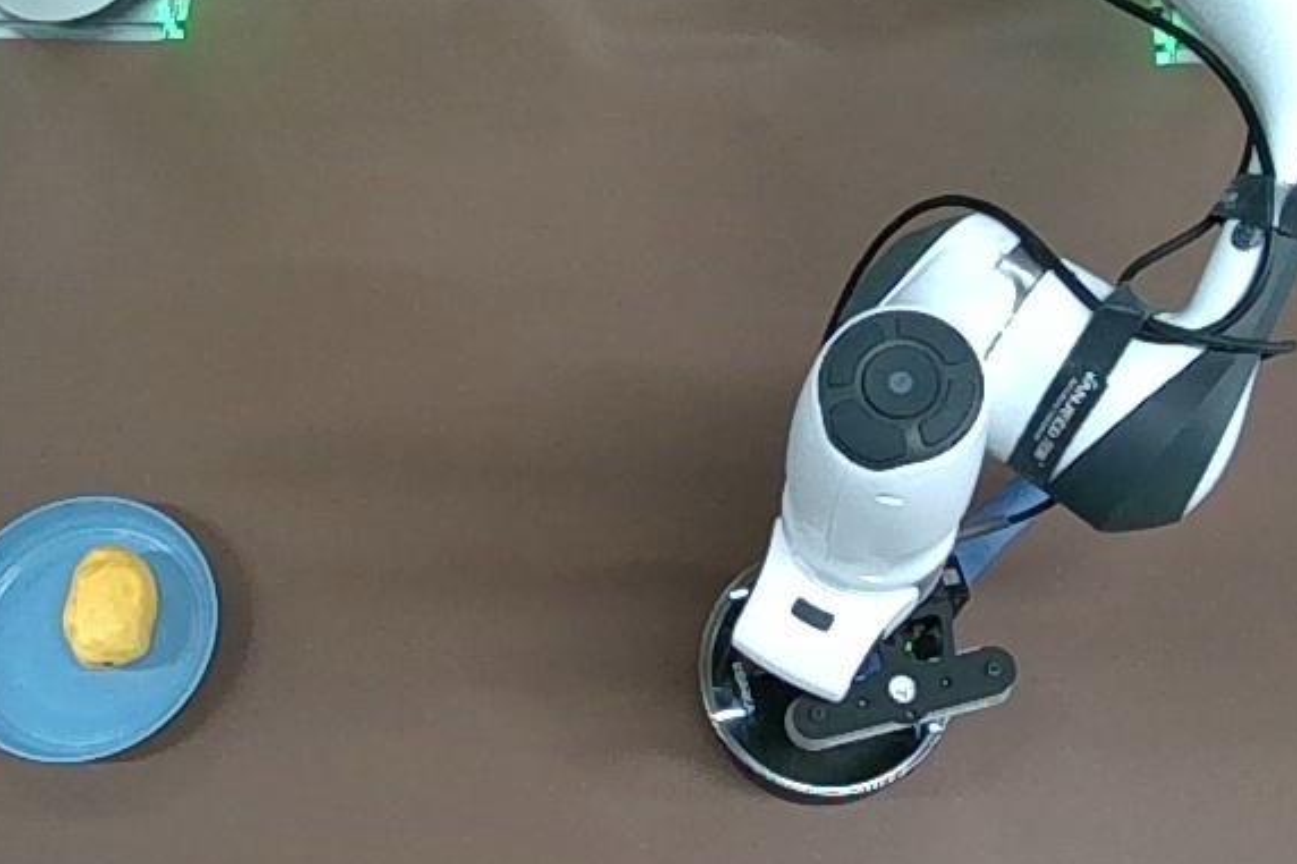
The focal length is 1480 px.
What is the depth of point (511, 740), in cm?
106.4
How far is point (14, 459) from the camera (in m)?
1.134
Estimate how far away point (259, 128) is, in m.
1.226
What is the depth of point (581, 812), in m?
1.046
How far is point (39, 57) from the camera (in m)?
1.247
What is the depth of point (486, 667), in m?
1.082
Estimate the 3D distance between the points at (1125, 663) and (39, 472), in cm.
82.8
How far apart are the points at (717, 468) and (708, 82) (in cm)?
33.8
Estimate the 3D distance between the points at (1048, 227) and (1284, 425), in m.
0.241
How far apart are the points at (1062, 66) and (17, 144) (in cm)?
87.3
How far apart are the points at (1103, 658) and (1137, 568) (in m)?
0.076
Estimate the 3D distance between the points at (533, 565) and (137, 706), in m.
0.303
